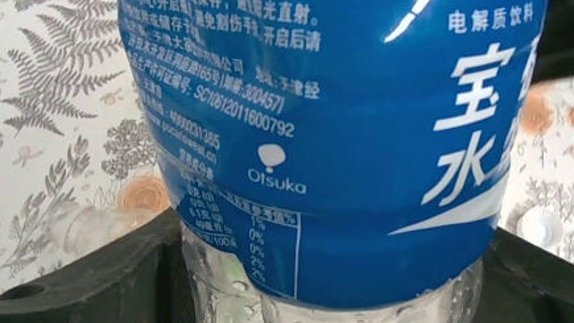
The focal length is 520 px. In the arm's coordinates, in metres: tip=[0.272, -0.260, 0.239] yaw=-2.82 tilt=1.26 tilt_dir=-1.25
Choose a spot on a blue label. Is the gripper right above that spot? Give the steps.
Blue label: at (334, 116)
Spot straight below the gripper: (326, 196)
Error right in the picture: about 0.000 m
Error up in the picture: about -0.015 m, after correcting for the viewing angle (in raw pixels, the point is above the landing spot)
Picture right, in the arm's axes = (cos(yaw), sin(yaw)) = (cos(-2.82), sin(-2.82)) = (-0.949, -0.316)
Picture up, in the arm's axes = (-sin(yaw), cos(yaw)) = (0.316, -0.949)
Move = error right * picture right + error up * picture up = 0.000 * (-0.949, -0.316) + (-0.015) * (0.316, -0.949) = (-0.005, 0.014) m
Goal = tip + move = (0.272, -0.260) + (-0.005, 0.014) = (0.267, -0.246) m
Distance to move = sqrt((-0.005)^2 + 0.014^2) = 0.015 m
Lined up (within 0.02 m)? 0.015 < 0.02, so yes
